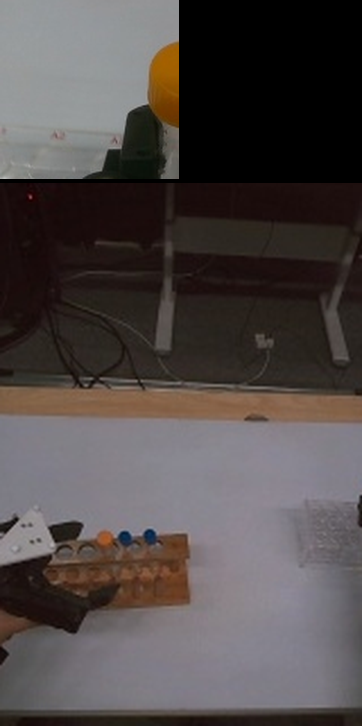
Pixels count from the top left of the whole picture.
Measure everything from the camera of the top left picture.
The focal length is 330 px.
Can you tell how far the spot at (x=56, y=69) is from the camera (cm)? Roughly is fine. Somewhere near 25 cm.
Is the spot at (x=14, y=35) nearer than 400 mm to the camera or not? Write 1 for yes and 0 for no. 1
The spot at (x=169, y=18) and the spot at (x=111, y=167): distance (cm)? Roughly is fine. Approximately 22 cm.
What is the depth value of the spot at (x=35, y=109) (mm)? 233 mm or so.
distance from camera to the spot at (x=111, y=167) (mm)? Around 83 mm.
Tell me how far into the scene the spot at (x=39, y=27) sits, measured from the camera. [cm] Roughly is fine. 29 cm from the camera.
